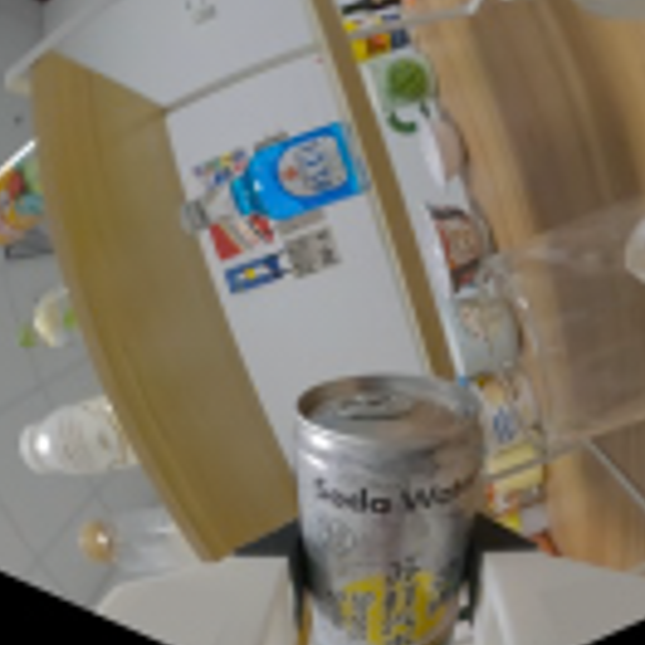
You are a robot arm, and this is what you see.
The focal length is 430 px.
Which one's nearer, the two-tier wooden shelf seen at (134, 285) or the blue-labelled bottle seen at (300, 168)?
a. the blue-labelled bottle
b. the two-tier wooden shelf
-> a
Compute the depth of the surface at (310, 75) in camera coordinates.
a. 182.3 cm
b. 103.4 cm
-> a
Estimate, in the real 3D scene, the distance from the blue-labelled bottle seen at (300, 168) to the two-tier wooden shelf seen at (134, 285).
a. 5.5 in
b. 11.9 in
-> a
